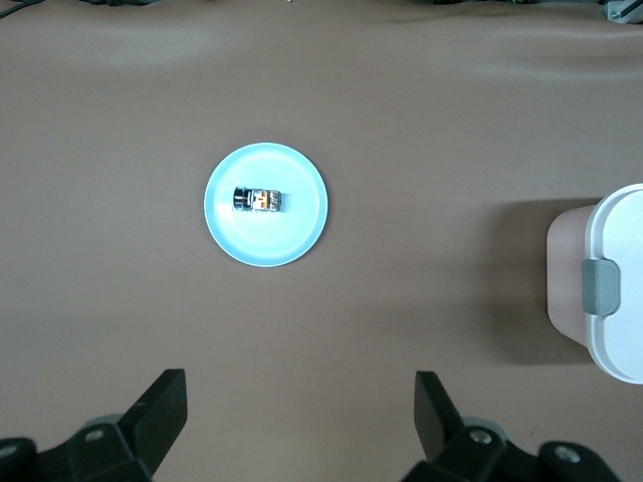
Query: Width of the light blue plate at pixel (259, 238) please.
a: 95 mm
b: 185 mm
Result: b: 185 mm
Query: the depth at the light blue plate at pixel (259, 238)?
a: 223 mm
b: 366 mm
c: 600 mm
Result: c: 600 mm
